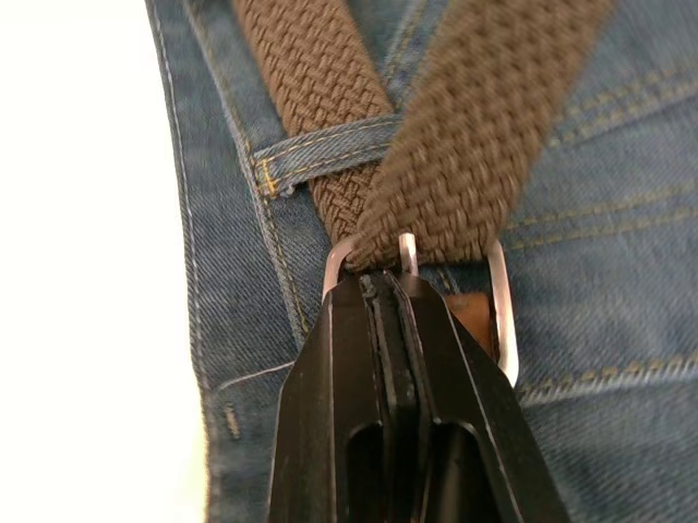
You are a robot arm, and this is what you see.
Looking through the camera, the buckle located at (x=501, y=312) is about 88 mm away.
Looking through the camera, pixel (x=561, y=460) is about 86 mm away.
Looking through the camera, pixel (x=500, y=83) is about 84 mm away.
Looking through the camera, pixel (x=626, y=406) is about 85 mm away.
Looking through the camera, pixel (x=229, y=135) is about 128 mm away.
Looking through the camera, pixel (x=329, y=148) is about 107 mm away.
